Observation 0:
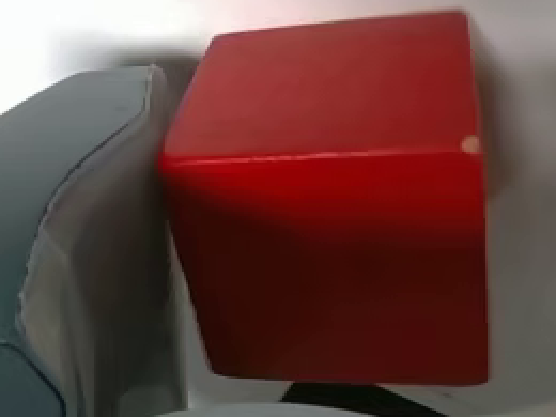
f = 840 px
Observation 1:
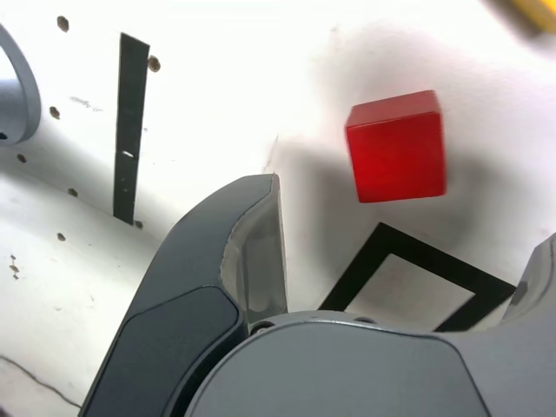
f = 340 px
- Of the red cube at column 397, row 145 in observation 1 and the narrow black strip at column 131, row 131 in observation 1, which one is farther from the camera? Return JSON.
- {"answer": "narrow black strip"}
